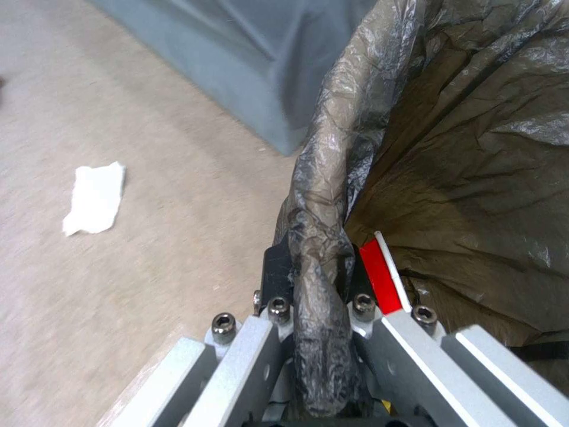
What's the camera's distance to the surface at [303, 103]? The surface at [303, 103] sits about 57.1 cm away.
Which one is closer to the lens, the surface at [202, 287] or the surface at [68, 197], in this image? The surface at [202, 287] is closer.
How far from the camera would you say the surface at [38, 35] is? It's roughly 87.0 cm from the lens.
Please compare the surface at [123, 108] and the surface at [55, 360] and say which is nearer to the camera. It's the surface at [55, 360].
